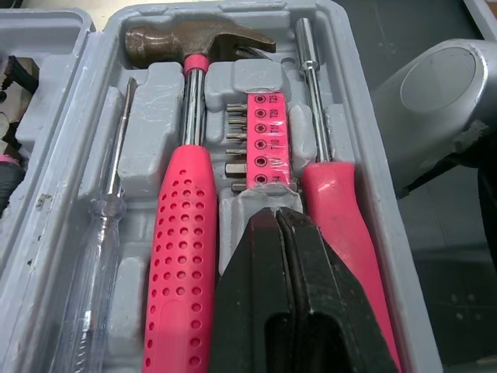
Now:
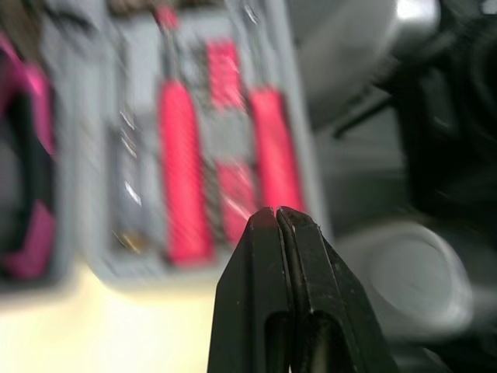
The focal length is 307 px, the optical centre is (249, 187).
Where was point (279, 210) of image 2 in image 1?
on the gripper
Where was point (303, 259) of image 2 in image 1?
on the gripper
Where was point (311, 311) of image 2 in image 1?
on the gripper
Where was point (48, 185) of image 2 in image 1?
out of view
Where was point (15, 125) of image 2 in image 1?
out of view
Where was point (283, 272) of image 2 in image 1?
on the gripper
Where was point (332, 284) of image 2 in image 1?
on the gripper
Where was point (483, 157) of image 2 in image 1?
out of view
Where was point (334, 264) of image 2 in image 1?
on the gripper
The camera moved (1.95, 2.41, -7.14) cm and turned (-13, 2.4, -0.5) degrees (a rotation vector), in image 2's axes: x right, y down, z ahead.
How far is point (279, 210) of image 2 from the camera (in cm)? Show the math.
In image 1: it moves with the camera, so can't triangulate
Depth ~ 8.8 cm
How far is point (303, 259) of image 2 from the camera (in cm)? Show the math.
In image 1: it moves with the camera, so can't triangulate
Depth ~ 6.6 cm
